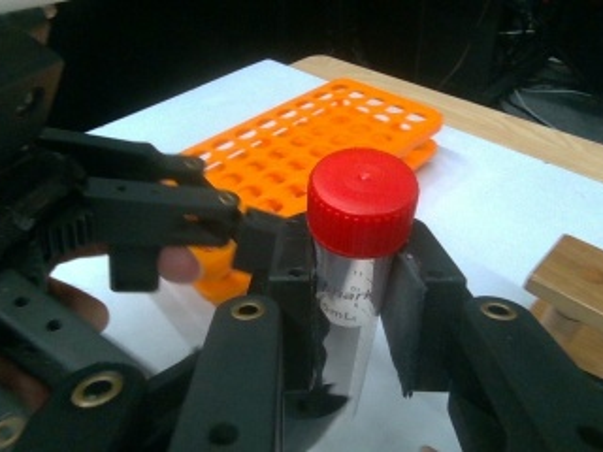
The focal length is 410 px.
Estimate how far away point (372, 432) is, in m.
0.20
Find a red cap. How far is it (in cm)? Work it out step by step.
Pixel: (362, 191)
Opposite edges: (308, 203), (415, 203)
Apparent size = 415 - 308 = 107 px
Physical size: about 2.0 cm
Distance from the camera = focal length * physical size / apparent size = 410 * 2.0 / 107 = 7.7 cm
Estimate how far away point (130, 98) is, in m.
1.07
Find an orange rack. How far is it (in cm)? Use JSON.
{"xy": [260, 157], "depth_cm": 31.1}
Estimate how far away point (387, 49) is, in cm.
147.3
